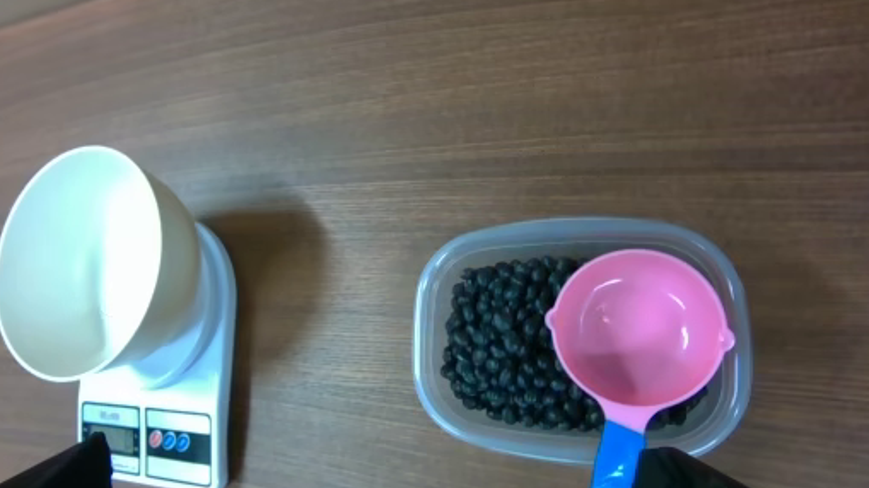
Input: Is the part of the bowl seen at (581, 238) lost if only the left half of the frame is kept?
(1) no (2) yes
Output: 2
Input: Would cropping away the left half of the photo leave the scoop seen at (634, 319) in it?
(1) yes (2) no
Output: 1
